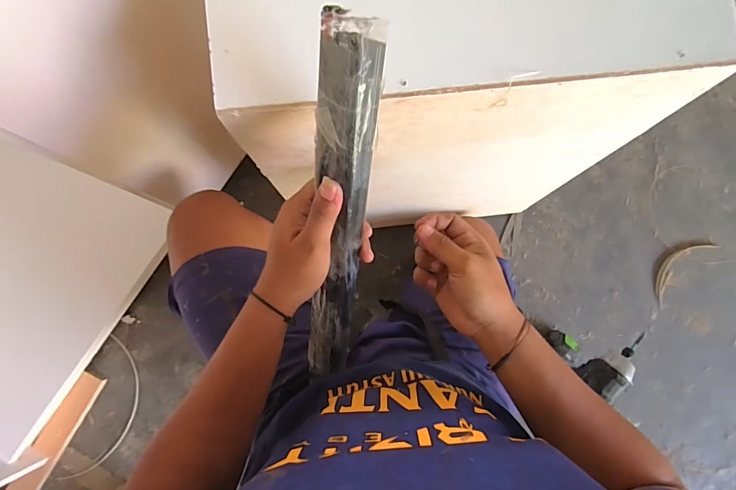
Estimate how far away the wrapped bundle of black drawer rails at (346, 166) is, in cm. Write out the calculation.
Endpoints: (350, 13), (334, 371)
Physical size ≈ 32.2 cm
Apparent size = √((350 - 334)² + (371 - 13)²) = 358 px
Focal length ≈ 390 px
Depth = focal length · physical size / apparent size = 390 · 32.2 / 358 = 35.1 cm
